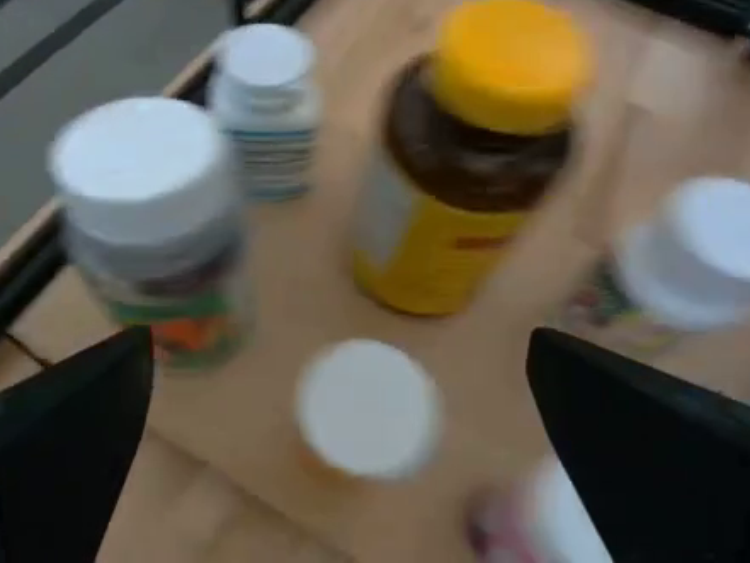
1. Any idea how wide the yellow cap at (512, 68) is?
4 centimeters
2. Any idea how wide the white cap at (369, 395) is?
5 centimeters
3. Compute the norm of the vector from the yellow cap at (512, 68) to the white cap at (369, 395).
11 centimeters
4. For this image, determine the depth of the yellow cap at (512, 68).
16 centimeters
